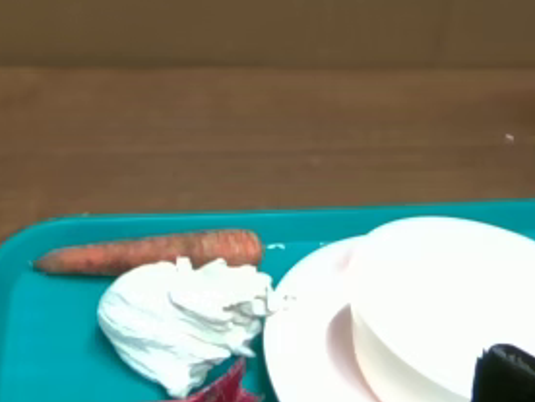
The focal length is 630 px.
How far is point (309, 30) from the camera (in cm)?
61.2
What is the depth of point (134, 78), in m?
0.594
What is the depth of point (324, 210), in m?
0.396
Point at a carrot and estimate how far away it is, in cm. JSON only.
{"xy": [101, 259], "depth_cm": 35.0}
